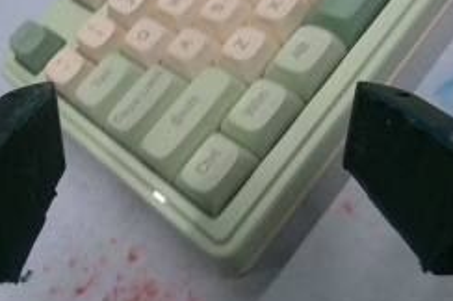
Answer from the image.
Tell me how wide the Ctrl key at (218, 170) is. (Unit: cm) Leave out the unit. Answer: 1.7
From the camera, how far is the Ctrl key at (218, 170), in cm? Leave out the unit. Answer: 12.0
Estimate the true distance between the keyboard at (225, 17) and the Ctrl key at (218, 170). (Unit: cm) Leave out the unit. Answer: 5.9
